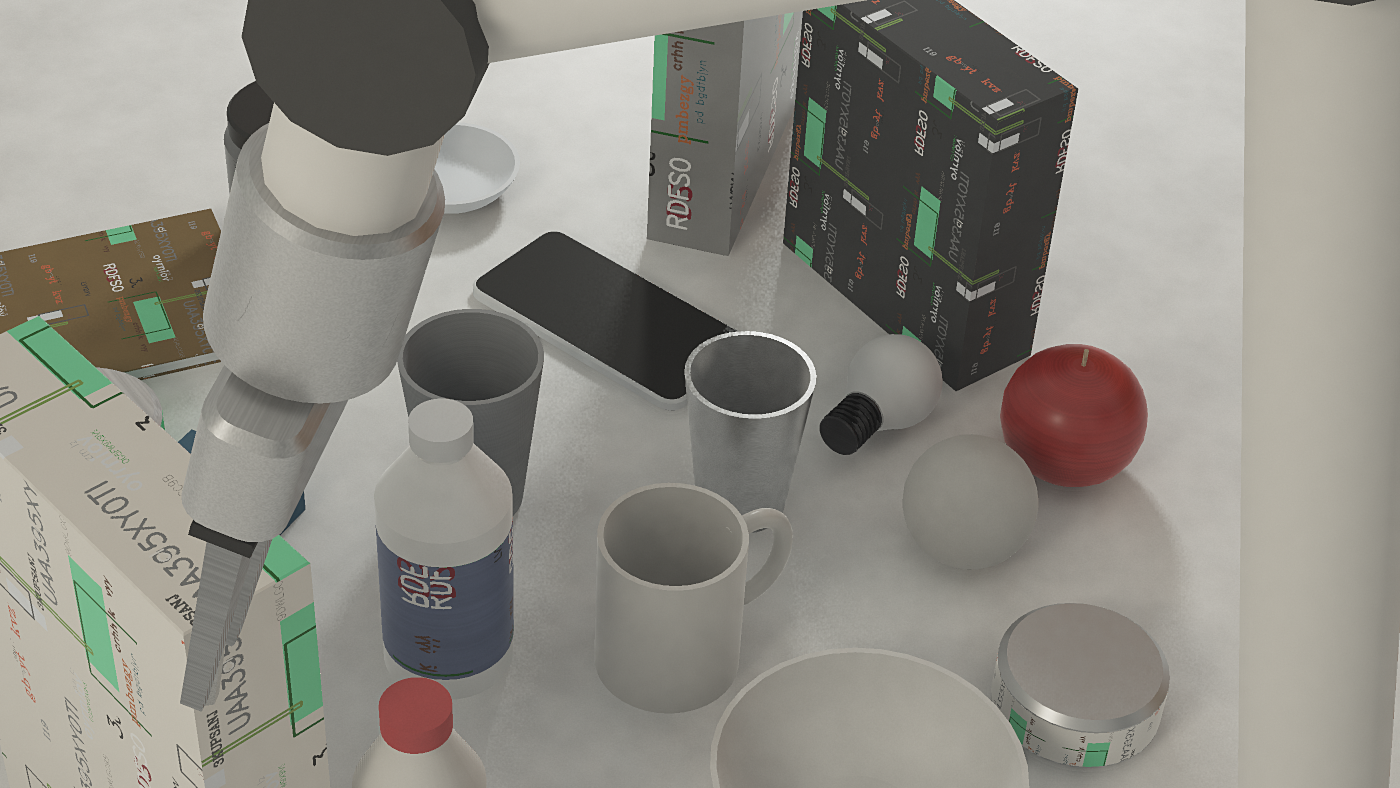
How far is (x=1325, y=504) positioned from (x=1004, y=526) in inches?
22.47

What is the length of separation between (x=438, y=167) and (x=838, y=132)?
27.7 centimetres

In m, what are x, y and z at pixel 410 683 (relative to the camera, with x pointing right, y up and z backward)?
(-0.119, -0.119, -1.004)

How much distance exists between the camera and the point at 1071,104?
4.277 ft

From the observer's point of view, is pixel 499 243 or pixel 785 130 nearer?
pixel 499 243

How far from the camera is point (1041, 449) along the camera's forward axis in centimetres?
130.5

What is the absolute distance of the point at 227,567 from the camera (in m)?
0.771

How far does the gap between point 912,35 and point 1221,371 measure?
0.279 m

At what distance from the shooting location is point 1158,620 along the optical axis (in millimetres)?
1271

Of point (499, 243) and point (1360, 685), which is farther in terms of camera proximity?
point (499, 243)

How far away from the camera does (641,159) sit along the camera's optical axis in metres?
1.552

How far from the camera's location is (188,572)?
90.1 centimetres

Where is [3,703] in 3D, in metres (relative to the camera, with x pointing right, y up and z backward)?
(-0.313, -0.139, -1.094)

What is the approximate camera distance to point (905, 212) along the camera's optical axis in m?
1.372

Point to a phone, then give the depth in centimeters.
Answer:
(601, 315), 142.3 centimeters

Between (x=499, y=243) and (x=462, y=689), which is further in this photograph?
(x=499, y=243)

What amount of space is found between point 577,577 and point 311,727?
32.6 centimetres

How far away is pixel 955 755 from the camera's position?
117.2 cm

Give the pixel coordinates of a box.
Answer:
[928,175]
